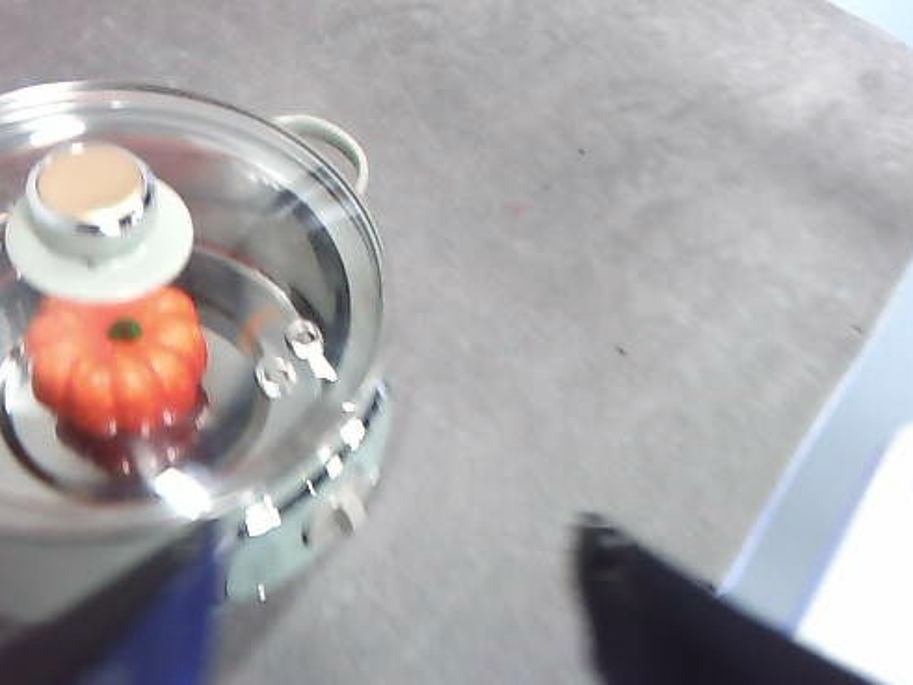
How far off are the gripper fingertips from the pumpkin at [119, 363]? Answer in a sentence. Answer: Measured at the fingertips, my distance to the pumpkin at [119, 363] is 281 mm.
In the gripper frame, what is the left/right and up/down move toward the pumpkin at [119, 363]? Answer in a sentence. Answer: In the gripper's frame, pointing the fingers straight at the pumpkin at [119, 363] calls for a shift of 126 mm left and 58 mm down.
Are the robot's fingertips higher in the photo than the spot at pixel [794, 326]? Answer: No.
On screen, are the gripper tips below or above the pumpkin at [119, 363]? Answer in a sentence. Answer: In the picture, the gripper tips are below the pumpkin at [119, 363].
